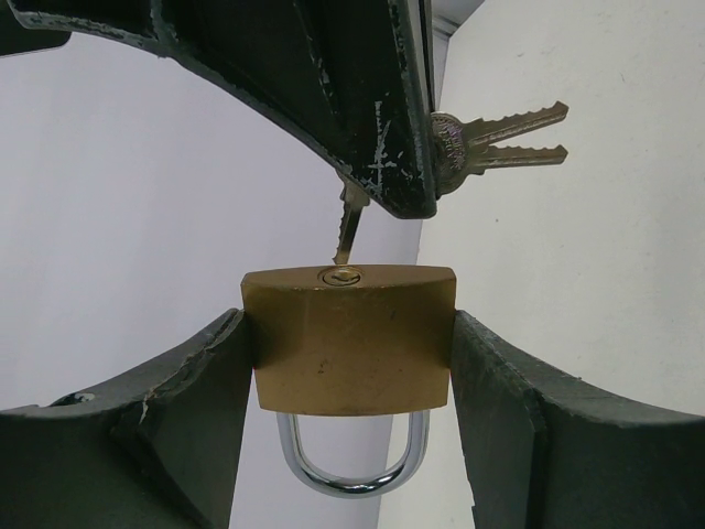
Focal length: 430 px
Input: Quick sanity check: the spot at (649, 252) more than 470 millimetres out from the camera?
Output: Nope
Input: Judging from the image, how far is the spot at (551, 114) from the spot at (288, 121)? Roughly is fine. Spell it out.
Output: Seventy-one millimetres
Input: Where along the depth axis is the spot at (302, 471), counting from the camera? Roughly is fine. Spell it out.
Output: One hundred sixty-six millimetres
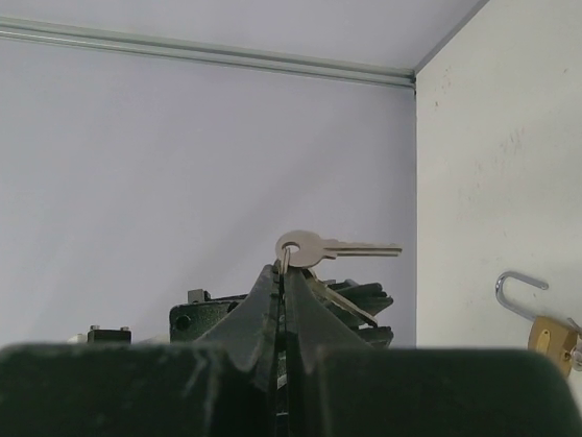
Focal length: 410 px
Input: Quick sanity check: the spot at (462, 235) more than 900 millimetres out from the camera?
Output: Nope
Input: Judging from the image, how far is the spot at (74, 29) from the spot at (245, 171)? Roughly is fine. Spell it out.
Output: Four hundred thirty-three millimetres
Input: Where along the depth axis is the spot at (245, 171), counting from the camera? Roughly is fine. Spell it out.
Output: Eight hundred twenty-four millimetres
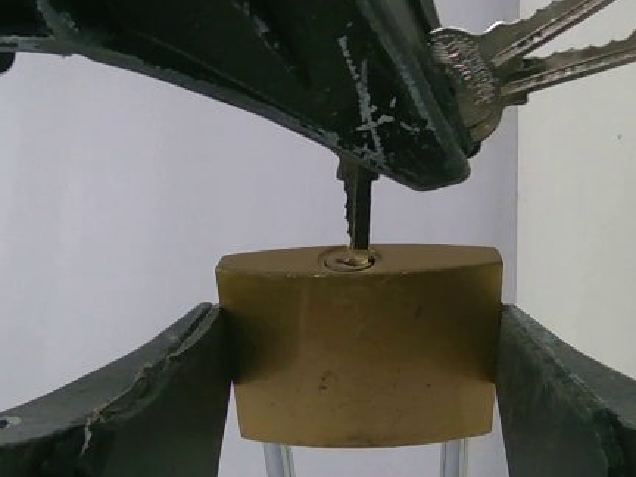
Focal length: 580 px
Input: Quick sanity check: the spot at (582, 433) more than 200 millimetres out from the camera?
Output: Nope
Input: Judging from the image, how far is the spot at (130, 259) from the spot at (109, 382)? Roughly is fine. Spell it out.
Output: Five hundred sixty-three millimetres
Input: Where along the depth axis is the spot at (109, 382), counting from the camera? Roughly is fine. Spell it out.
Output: Ninety-six millimetres
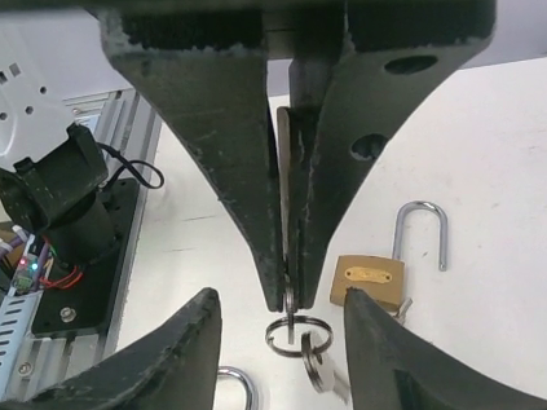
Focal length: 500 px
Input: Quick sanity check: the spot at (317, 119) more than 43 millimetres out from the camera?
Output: Yep
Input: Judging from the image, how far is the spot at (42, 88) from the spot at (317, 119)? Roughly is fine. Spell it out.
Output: Three hundred forty-eight millimetres
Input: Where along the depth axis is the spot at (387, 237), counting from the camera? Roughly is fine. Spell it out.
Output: Four hundred sixty-one millimetres
